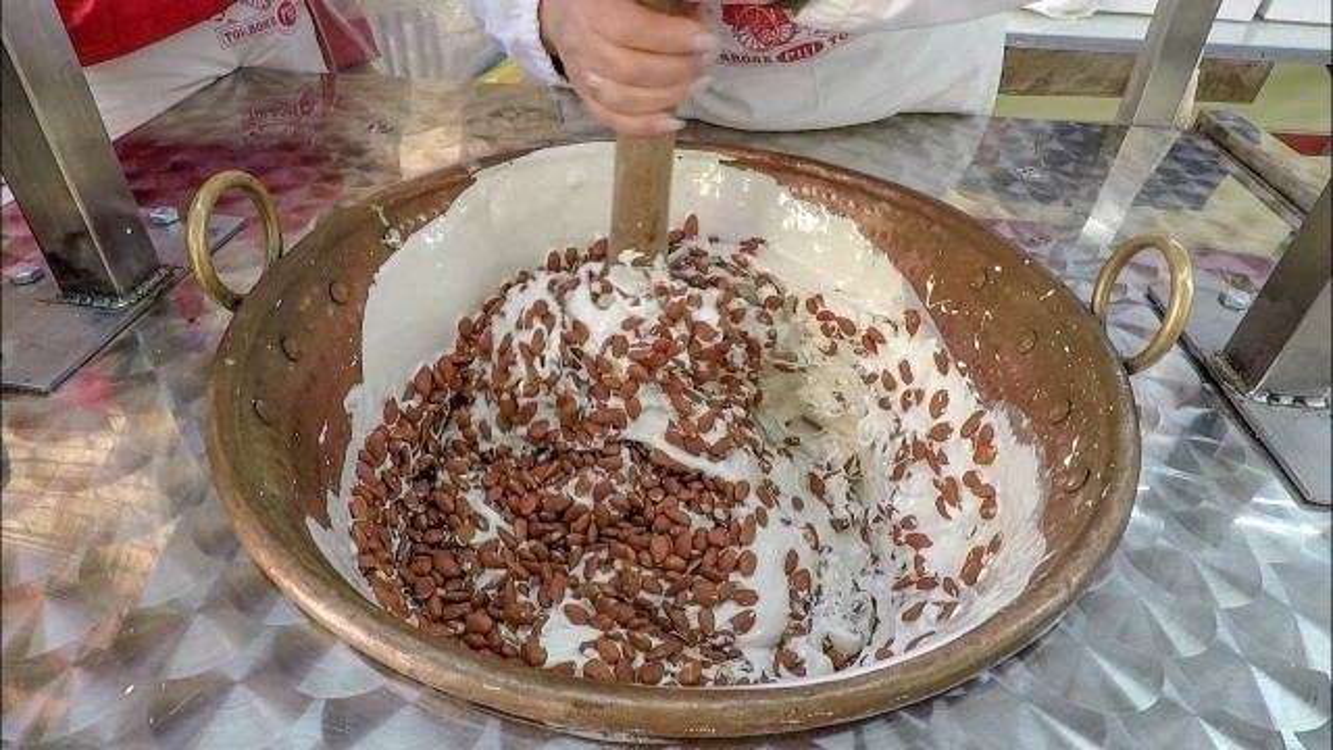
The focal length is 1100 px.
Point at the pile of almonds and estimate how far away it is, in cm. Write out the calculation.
Location: (613, 507)
Opposite edges: (350, 501), (994, 451)
Size in pixels = √((994 - 350)² + (501 - 451)²) = 646 px
Real size ≈ 49.1 cm
Depth = focal length · real size / size in pixels = 1100 · 49.1 / 646 = 83.6 cm
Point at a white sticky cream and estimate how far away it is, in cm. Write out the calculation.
Location: (852, 432)
Opposite edges: (421, 232), (1034, 563)
Size in pixels = √((1034 - 421)² + (563 - 232)²) = 697 px
Real size ≈ 54.4 cm
Depth = focal length · real size / size in pixels = 1100 · 54.4 / 697 = 85.9 cm
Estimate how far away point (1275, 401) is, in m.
0.76
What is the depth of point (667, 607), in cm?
78.9
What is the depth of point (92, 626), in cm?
59.8
